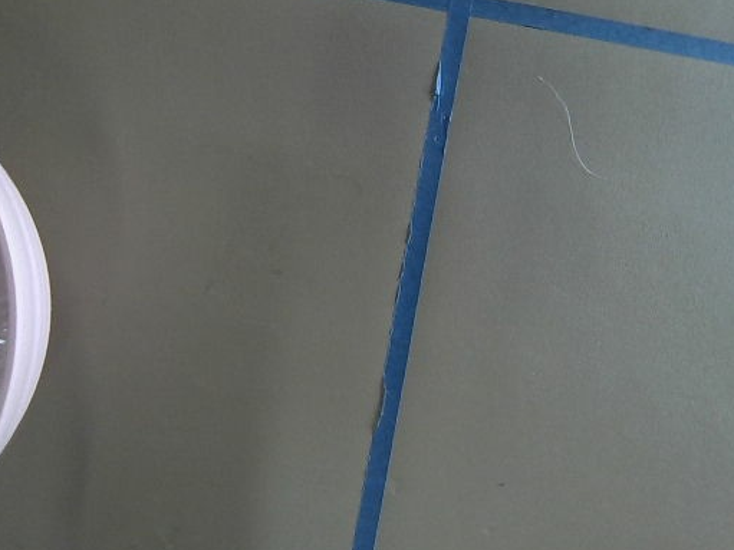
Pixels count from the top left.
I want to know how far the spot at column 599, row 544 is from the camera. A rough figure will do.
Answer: 32 cm.
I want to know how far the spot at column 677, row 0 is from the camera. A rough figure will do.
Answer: 31 cm.
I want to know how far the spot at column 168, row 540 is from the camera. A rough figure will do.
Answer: 31 cm.
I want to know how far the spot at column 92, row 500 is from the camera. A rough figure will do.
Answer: 31 cm.
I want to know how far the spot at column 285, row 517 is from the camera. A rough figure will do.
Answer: 31 cm.
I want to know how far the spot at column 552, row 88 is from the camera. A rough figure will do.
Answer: 31 cm.
